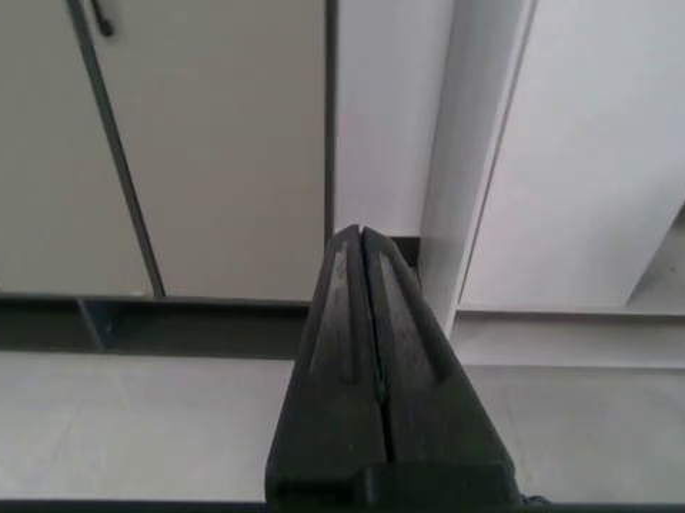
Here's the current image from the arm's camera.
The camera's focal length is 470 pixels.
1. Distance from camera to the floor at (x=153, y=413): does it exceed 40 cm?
Yes.
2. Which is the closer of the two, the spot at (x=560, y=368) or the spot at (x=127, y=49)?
The spot at (x=127, y=49).
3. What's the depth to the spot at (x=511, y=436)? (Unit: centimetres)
78 cm.
